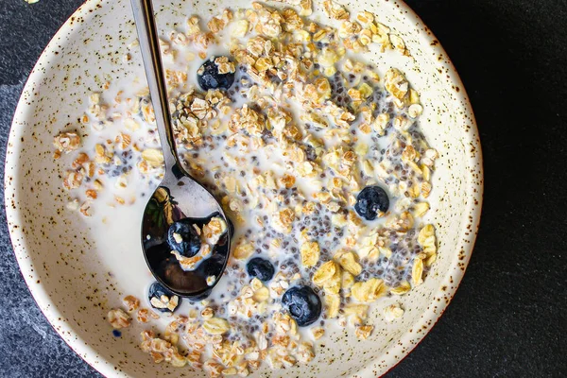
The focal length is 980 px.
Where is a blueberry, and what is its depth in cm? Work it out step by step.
Location: (302, 304)
Opposite edges: (290, 288), (315, 320)
Span in the image = sqrt((315 - 290)^2 + (320 - 288)^2) = 41 px
Physical span ≈ 1.5 cm
Depth = focal length * physical span / span in the image = 980 * 1.5 / 41 = 35.9 cm
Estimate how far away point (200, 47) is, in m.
0.355
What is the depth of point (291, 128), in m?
0.352
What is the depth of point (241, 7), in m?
0.354
